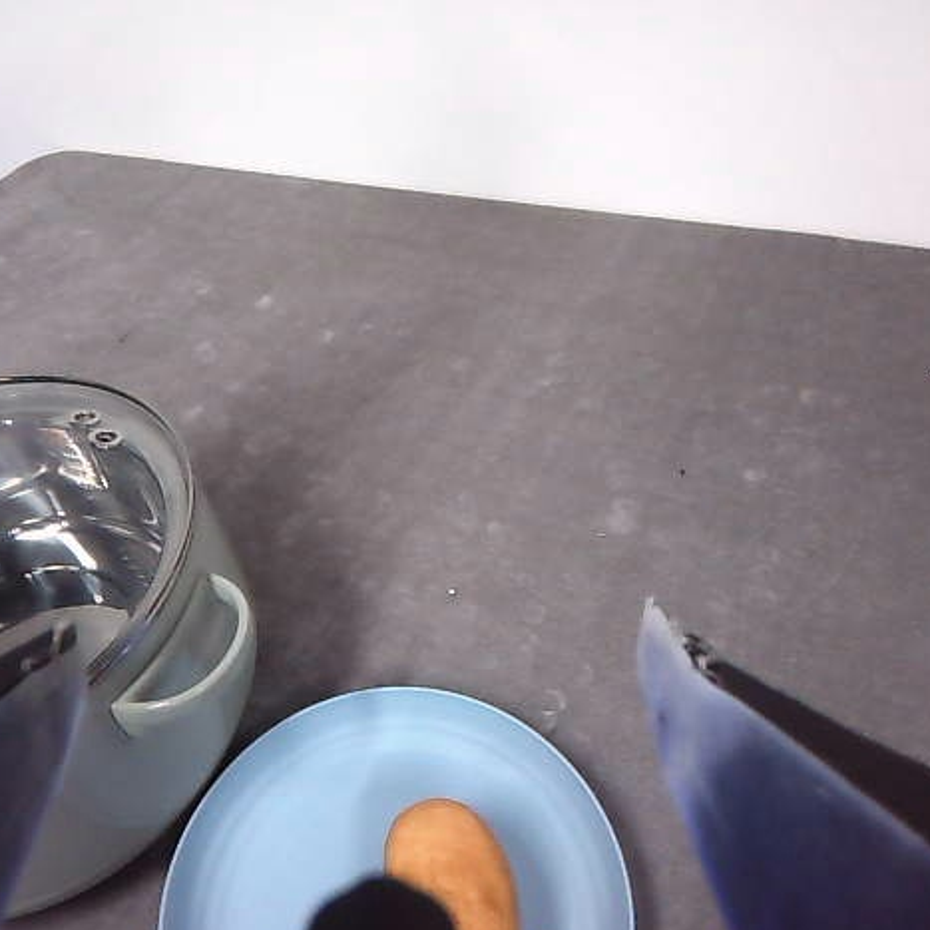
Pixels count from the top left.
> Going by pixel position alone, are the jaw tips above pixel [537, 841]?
Yes.
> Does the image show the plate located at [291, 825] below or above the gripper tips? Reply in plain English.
In the image, the plate located at [291, 825] is below the gripper tips.
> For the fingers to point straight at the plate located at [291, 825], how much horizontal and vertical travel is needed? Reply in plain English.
The in-plane displacement between the gripper axis and the plate located at [291, 825] amounts to 3.5 cm left and 23.9 cm down.
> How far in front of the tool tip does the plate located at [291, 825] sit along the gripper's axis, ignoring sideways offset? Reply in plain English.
For the fingertips to be even with the plate located at [291, 825], the arm must advance 22.4 cm.
